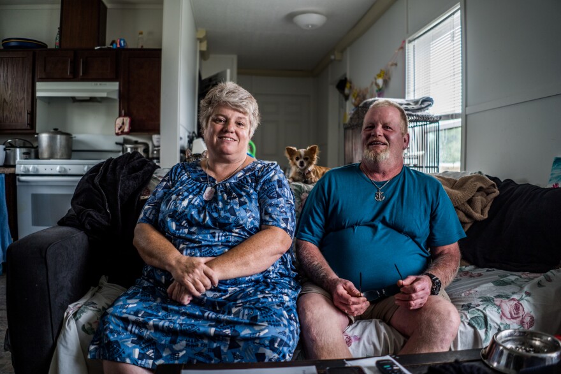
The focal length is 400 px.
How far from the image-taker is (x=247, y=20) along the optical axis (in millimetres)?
5113

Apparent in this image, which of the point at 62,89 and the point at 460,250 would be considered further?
the point at 62,89

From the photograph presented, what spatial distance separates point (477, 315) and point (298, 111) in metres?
6.64

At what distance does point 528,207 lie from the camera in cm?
173

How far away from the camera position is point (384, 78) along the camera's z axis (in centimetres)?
458

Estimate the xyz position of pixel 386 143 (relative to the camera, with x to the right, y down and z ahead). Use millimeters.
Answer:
(428, -179, 1620)

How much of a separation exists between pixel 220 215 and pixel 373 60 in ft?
13.6

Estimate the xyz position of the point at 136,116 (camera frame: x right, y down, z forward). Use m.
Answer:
(-1.57, -0.77, 4.35)

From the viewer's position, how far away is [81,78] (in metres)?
4.32

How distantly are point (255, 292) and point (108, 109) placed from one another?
13.8 feet

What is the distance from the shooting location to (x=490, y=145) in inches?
108

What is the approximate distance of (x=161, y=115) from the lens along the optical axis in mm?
4098

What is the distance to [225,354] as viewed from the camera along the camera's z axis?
115 centimetres

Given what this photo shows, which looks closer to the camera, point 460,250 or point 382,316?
point 382,316

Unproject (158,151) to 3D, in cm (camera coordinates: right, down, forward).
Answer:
(-134, -39, 438)

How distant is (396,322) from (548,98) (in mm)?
1710

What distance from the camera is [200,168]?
61.7 inches

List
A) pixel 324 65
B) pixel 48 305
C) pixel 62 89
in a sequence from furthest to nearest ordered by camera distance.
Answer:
pixel 324 65 → pixel 62 89 → pixel 48 305

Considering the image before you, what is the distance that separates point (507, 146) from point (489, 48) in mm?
700

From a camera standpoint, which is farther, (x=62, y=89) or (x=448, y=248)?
(x=62, y=89)

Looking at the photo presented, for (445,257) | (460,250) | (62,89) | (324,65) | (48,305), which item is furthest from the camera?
(324,65)

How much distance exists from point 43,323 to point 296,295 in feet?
2.73

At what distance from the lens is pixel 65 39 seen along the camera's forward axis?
4.43m
